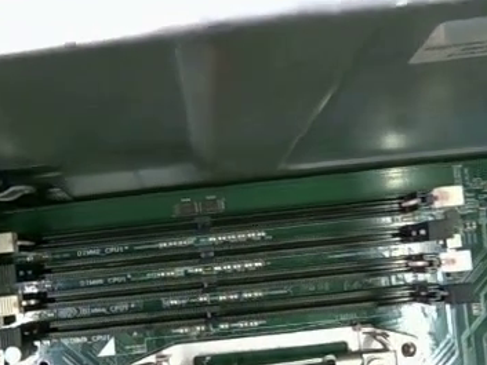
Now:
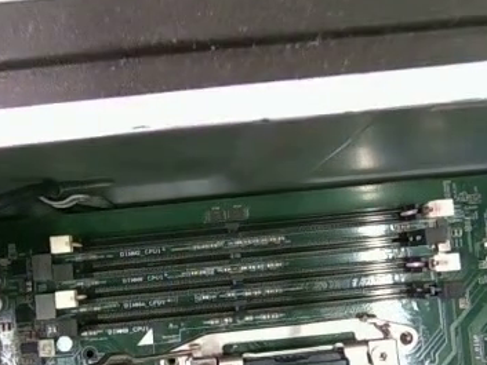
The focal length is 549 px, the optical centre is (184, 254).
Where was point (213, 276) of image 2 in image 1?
[182, 277]
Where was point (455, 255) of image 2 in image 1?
[466, 253]
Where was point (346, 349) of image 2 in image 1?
[338, 362]
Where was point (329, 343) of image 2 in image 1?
[317, 355]
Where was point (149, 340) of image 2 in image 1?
[110, 351]
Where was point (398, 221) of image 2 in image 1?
[398, 212]
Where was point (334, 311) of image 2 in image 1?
[323, 319]
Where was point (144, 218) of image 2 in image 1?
[103, 212]
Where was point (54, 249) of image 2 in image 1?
out of view
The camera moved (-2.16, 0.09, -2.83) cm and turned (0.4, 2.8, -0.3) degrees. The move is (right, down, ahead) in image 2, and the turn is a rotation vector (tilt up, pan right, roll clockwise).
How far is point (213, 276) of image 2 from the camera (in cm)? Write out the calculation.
Same point in image 1: (182, 277)
Lens distortion: small
Corrected for the turn = (182, 277) rotated by (-0.4, -2.8, 0.3) degrees = (155, 281)
Parallax in x = 155 - 213 = -58 px
Pixels from centre = 155 - 184 = -29 px
Depth = (focal length * move right - pixels from centre * move ahead) / parallax = (549 * (-2.16) - (-29) * (-2.83)) / (-58) = (-1185.84 - 82.07) / (-58) = -1267.91 / (-58) = 21.9 cm
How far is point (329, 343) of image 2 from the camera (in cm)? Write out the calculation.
Same point in image 1: (317, 355)
Lens distortion: small
Corrected for the turn = (317, 355) rotated by (-0.4, -2.8, 0.3) degrees = (289, 359)
Parallax in x = 289 - 329 = -40 px
Pixels from centre = 289 - 184 = 105 px
Depth = (focal length * move right - pixels from centre * move ahead) / parallax = (549 * (-2.16) - 105 * (-2.83)) / (-40) = (-1185.84 - (-297.15)) / (-40) = -888.69 / (-40) = 22.2 cm
